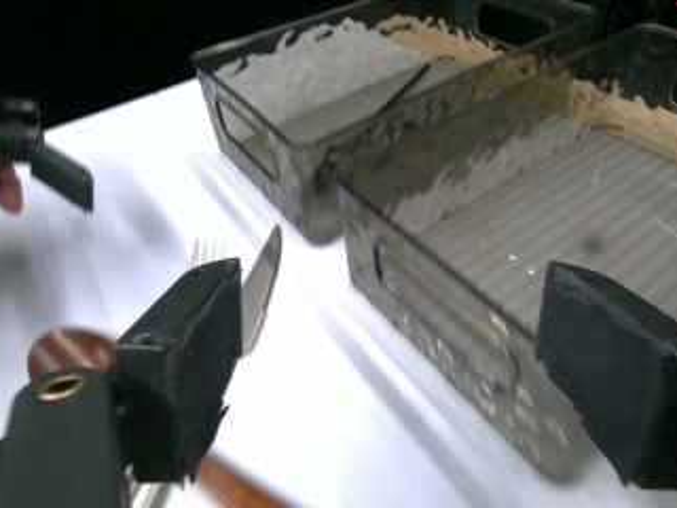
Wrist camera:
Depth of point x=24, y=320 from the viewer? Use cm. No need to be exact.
28

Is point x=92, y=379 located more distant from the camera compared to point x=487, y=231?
no

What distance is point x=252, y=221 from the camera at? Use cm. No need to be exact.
32

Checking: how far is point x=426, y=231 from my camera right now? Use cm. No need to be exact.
29

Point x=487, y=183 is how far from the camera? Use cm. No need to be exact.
31

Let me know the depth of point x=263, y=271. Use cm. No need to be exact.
28

